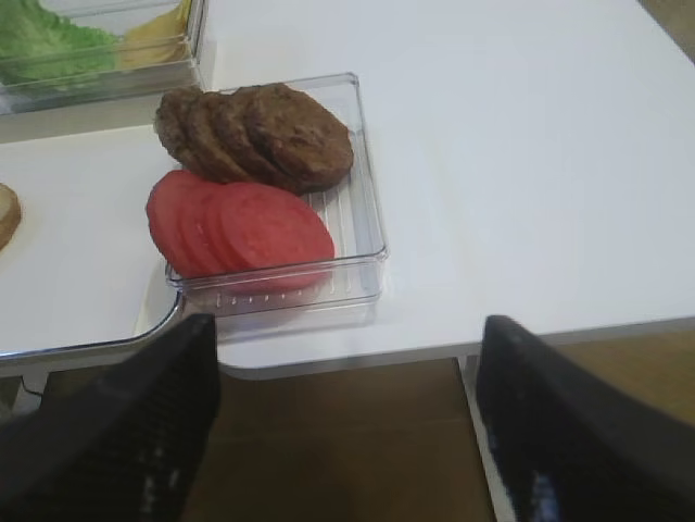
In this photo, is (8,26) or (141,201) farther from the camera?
(8,26)

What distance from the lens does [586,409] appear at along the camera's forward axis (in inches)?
3.04

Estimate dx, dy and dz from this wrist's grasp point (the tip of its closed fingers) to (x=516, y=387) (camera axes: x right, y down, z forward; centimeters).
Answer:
(3.1, 0.1, -2.5)

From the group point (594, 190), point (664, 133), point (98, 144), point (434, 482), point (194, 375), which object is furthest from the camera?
point (434, 482)

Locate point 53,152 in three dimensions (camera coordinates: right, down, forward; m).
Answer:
(-0.263, -0.081, 0.475)

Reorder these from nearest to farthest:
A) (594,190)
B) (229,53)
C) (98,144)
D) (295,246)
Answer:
(295,246) → (594,190) → (98,144) → (229,53)

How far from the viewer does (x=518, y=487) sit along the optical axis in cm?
9.8

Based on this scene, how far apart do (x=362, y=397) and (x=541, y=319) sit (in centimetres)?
88.4

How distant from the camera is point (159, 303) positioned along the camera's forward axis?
1.171 ft

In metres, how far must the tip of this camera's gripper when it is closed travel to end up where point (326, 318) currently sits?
0.222

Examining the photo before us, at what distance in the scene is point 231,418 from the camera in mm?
1165

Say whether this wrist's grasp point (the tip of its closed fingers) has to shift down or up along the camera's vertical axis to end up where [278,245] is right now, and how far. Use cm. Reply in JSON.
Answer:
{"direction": "up", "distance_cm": 2.5}

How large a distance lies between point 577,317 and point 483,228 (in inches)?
3.42

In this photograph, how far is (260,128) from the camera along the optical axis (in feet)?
1.200

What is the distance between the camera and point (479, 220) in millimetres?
383

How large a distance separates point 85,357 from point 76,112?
0.250 metres

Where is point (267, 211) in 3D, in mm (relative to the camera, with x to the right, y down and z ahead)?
(-55, -22, 350)

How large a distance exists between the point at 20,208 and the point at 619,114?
0.490 m

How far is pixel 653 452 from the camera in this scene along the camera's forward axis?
0.063 meters

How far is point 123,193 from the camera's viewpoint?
433 millimetres

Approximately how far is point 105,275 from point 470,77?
35.3cm

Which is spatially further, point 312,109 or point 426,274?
point 312,109

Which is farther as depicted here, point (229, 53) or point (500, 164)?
point (229, 53)

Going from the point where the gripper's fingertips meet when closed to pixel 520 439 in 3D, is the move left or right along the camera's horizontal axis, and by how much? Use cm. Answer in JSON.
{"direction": "right", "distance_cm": 3.1}

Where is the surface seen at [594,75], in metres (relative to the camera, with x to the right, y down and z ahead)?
(0.218, -0.151, 0.477)

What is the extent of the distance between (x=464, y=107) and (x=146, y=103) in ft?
0.928

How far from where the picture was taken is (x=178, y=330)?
0.350 feet
